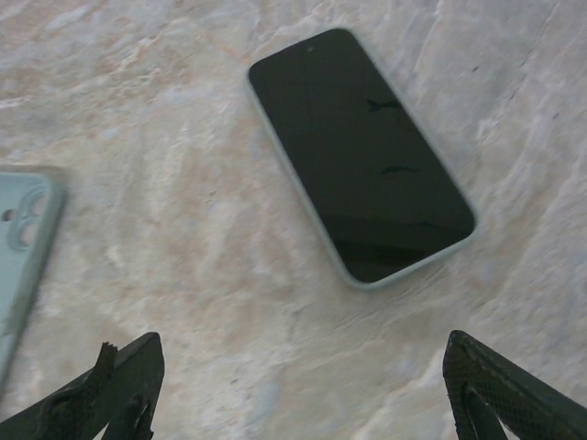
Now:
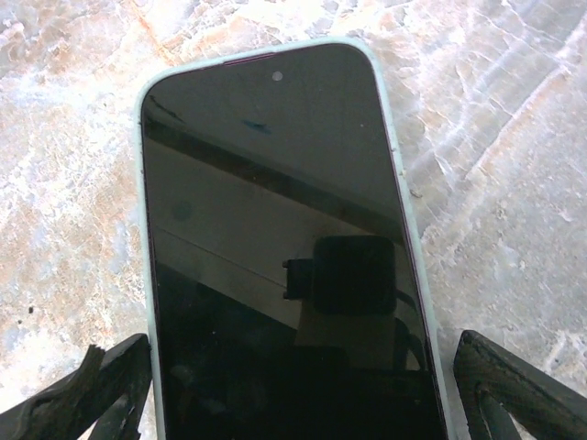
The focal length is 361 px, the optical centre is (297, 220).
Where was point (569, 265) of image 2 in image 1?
[473, 93]
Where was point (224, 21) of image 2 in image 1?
[269, 39]
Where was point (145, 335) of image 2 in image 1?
on the gripper
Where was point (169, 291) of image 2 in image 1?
[292, 148]
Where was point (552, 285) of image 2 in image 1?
[469, 103]
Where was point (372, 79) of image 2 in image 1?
[356, 38]
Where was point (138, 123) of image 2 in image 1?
[249, 85]
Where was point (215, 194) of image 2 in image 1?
[299, 103]
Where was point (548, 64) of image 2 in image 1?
[432, 18]
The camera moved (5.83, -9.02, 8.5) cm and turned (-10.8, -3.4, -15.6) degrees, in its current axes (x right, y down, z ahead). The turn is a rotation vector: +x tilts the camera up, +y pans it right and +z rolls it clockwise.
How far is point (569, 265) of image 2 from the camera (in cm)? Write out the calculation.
In image 1: (473, 93)
Lens distortion: small
With the camera's turn undone = (473, 93) rotated by (10.8, 3.4, 15.6) degrees = (556, 68)
Parallax in y = 68 - 265 = -197 px
Pixels from centre = 68 - 220 = -152 px
Depth = (focal length × move down - pixels from centre × move ahead) / parallax = (361 × (-9.02) - (-152) × 8.5) / (-197) = (-3256.22 - (-1292)) / (-197) = -1964.22 / (-197) = 10.0 cm
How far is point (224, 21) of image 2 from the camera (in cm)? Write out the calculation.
In image 1: (269, 39)
Lens distortion: small
With the camera's turn undone = (269, 39) rotated by (10.8, 3.4, 15.6) degrees = (354, -54)
Parallax in x = 354 - 224 = 130 px
Pixels from centre = 354 - 297 = 57 px
Depth = (focal length × move right - pixels from centre × move ahead) / parallax = (361 × 5.83 - 57 × 8.5) / 130 = (2104.63 - 484.5) / 130 = 1620.13 / 130 = 12.5 cm
